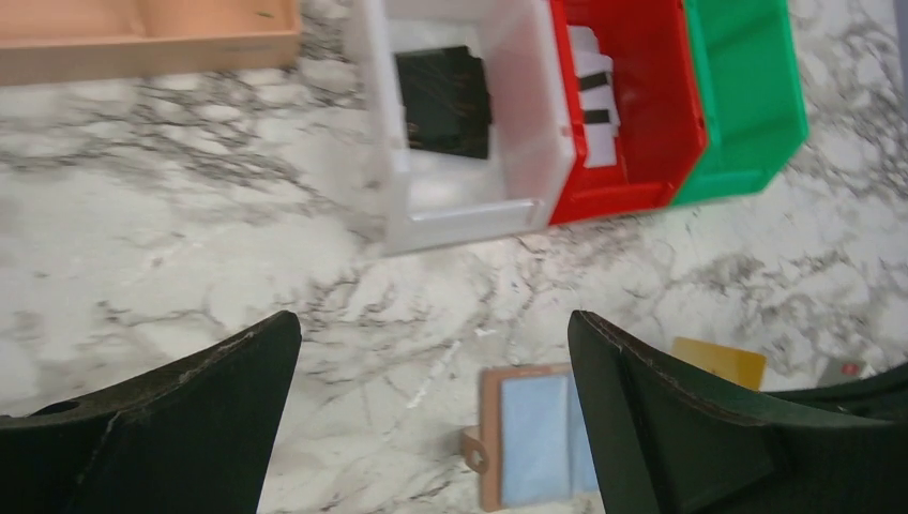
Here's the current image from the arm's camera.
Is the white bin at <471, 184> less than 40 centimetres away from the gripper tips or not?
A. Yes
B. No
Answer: A. Yes
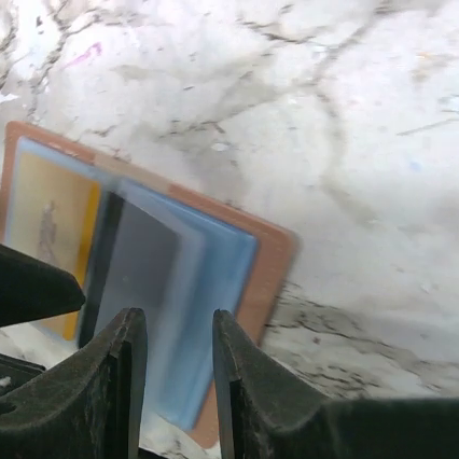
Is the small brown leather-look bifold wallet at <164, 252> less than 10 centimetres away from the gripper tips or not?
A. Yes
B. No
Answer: A. Yes
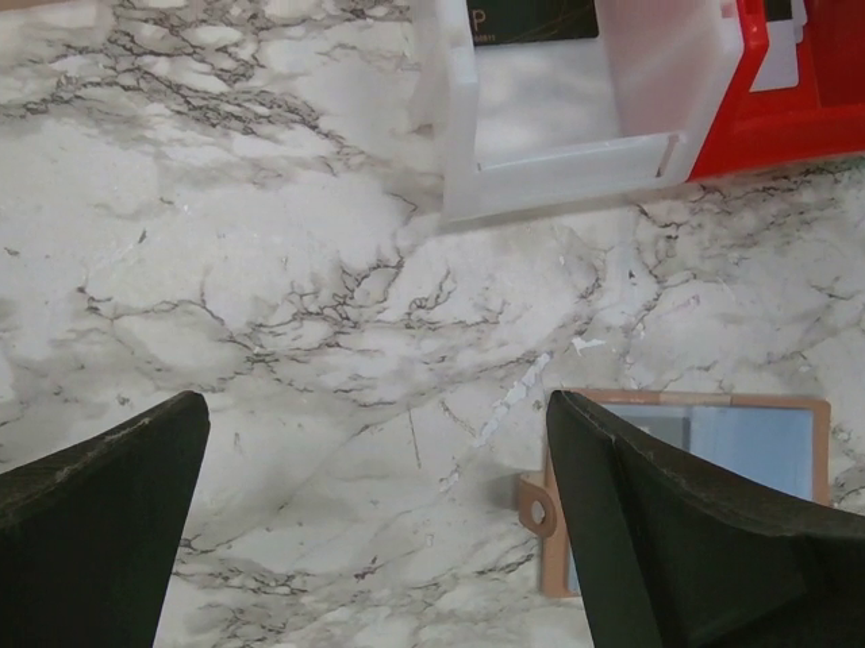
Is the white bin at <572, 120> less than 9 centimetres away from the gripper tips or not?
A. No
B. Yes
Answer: A. No
